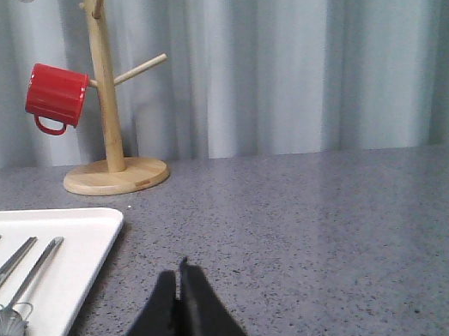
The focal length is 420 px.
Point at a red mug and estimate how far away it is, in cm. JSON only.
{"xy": [57, 89], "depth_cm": 52.2}
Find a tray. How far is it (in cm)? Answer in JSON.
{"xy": [52, 301], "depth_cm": 32.0}
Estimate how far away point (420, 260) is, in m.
0.339
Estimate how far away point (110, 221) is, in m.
0.448
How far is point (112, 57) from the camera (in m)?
0.644
